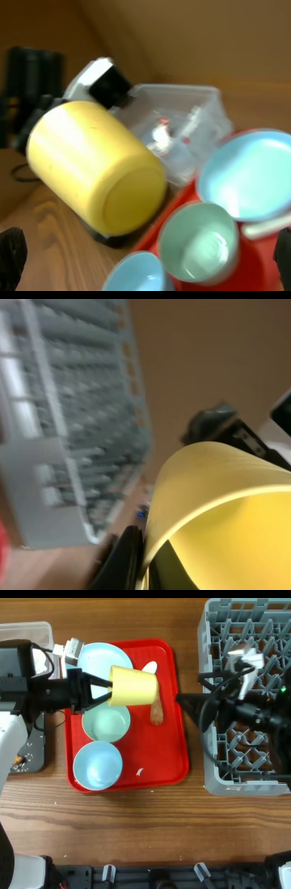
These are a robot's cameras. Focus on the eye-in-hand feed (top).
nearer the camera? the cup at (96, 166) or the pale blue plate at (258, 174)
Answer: cup
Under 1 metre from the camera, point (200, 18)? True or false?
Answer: true
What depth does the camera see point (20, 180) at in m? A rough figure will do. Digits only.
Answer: 0.90
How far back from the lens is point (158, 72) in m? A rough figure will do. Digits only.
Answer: 0.96
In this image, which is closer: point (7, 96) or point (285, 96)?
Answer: point (7, 96)
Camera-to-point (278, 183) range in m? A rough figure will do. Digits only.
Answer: 0.40
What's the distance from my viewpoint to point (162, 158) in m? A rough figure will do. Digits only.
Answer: 0.47
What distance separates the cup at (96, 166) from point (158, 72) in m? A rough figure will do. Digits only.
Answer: 0.86
